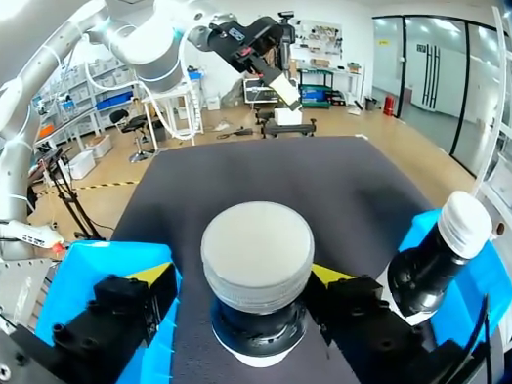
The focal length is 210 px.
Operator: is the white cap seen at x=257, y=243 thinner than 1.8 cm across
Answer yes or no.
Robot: No
